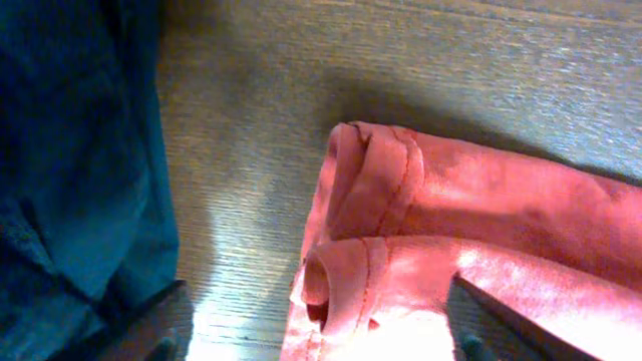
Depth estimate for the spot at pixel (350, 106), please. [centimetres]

12.4 centimetres

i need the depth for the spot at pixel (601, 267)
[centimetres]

11.3 centimetres

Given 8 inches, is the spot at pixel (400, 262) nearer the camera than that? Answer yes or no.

Yes

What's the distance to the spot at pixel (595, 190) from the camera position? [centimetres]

11.6 centimetres

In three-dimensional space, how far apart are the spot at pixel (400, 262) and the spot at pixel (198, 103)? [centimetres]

9.6 centimetres

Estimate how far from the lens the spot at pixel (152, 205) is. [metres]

0.132 metres

